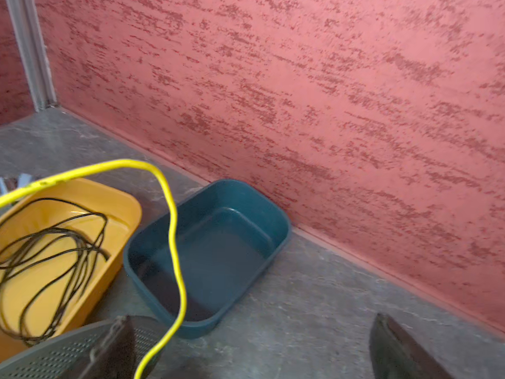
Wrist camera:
Moving forward 200 mm, would the gripper's fingertips stop short of the blue bin at <234, 227>?
1) Yes 2) No
1
For avoiding the blue bin at <234, 227>, which lateral direction is correct for the gripper?
1) right 2) left
1
